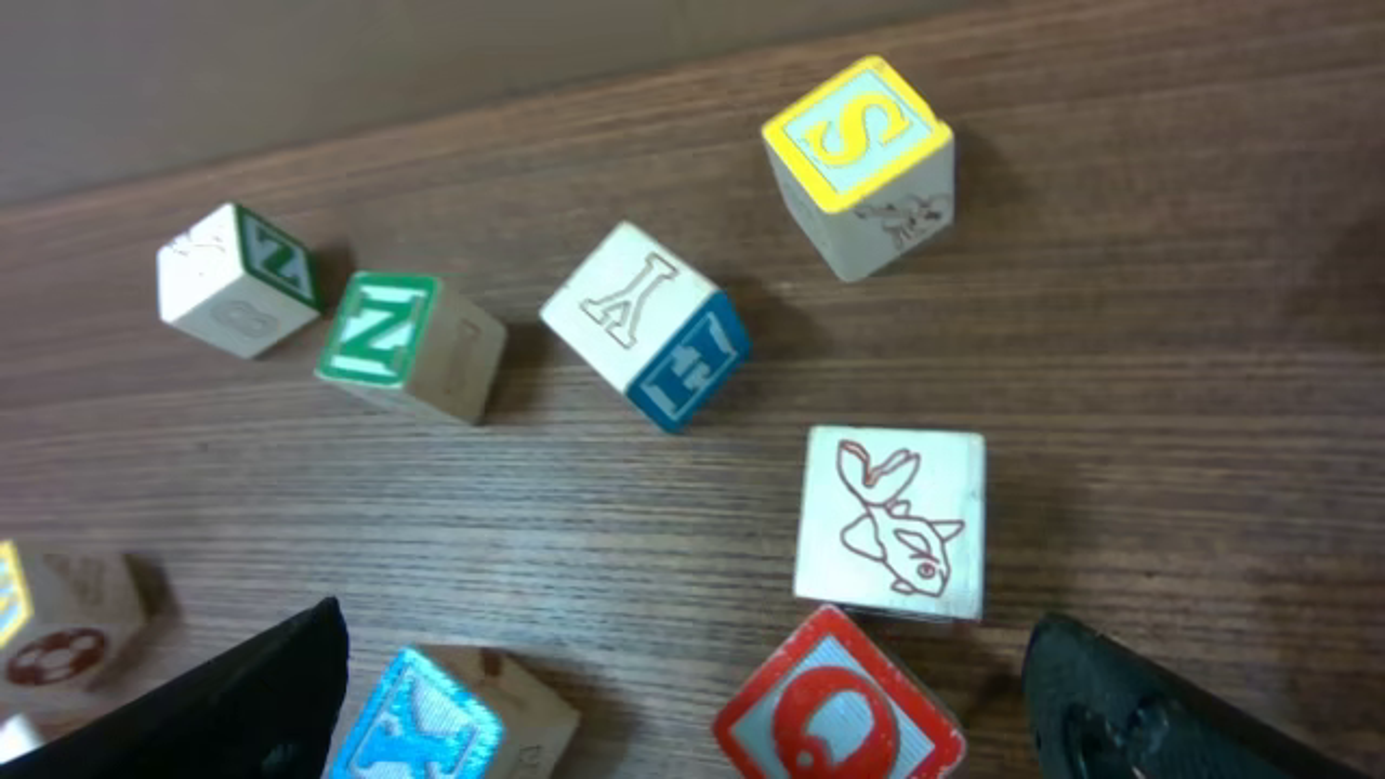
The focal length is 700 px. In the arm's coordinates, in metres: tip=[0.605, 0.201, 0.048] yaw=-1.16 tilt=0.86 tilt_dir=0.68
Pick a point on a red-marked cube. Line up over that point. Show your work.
Red-marked cube: pixel (834, 715)
Where the gripper would land: (768, 657)
Gap right in the image: about 0.016 m
Gap up in the image: about -0.009 m
Image right, in the arm's axes = (cos(yaw), sin(yaw)) = (cos(-1.16), sin(-1.16)) = (0.399, -0.917)
Image up, in the arm's axes = (-sin(yaw), cos(yaw)) = (0.917, 0.399)
Move = gap right * image right + gap up * image up = 0.016 * (0.399, -0.917) + (-0.009) * (0.917, 0.399) = (-0.002, -0.018) m
New position = tip + move = (0.605, 0.201) + (-0.002, -0.018) = (0.603, 0.183) m
Distance to move = sqrt((-0.002)^2 + (-0.018)^2) = 0.018 m
Lined up to begin with (within 0.02 m)? 0.018 < 0.02, so yes
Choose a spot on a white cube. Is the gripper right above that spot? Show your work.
White cube: pixel (892, 522)
Where the gripper would land: (768, 657)
Gap right in the image: about 0.028 m
Gap up in the image: about 0.019 m
Image right, in the arm's axes = (cos(yaw), sin(yaw)) = (cos(-1.16), sin(-1.16)) = (0.399, -0.917)
Image up, in the arm's axes = (-sin(yaw), cos(yaw)) = (0.917, 0.399)
Move = gap right * image right + gap up * image up = 0.028 * (0.399, -0.917) + 0.019 * (0.917, 0.399) = (0.029, -0.018) m
New position = tip + move = (0.605, 0.201) + (0.029, -0.018) = (0.634, 0.183) m
Distance to move = sqrt(0.029^2 + (-0.018)^2) = 0.034 m
Lined up (within 0.02 m)? 0.034 >= 0.02, so no
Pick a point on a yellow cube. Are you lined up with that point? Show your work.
Yellow cube: pixel (862, 154)
Where the gripper would land: (768, 657)
Gap right in the image: about 0.030 m
Gap up in the image: about 0.093 m
Image right, in the arm's axes = (cos(yaw), sin(yaw)) = (cos(-1.16), sin(-1.16)) = (0.399, -0.917)
Image up, in the arm's axes = (-sin(yaw), cos(yaw)) = (0.917, 0.399)
Move = gap right * image right + gap up * image up = 0.030 * (0.399, -0.917) + 0.093 * (0.917, 0.399) = (0.097, 0.010) m
New position = tip + move = (0.605, 0.201) + (0.097, 0.010) = (0.702, 0.211) m
Distance to move = sqrt(0.097^2 + 0.010^2) = 0.098 m
Lined up (within 0.02 m)? 0.098 >= 0.02, so no
